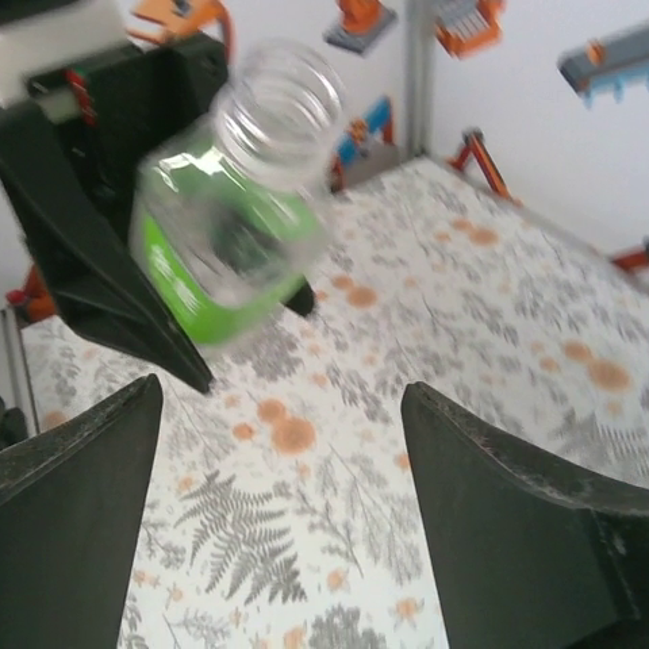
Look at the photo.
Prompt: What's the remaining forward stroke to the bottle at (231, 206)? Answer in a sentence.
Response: The along-axis distance from the fingertips to the bottle at (231, 206) works out to 3.7 cm.

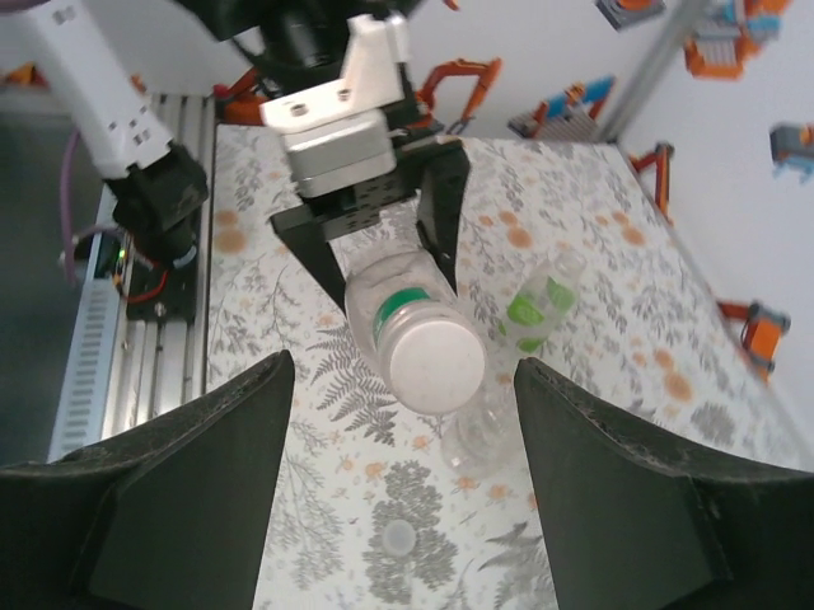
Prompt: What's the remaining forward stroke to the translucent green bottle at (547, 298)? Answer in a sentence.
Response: The along-axis distance from the fingertips to the translucent green bottle at (547, 298) works out to 27.0 cm.

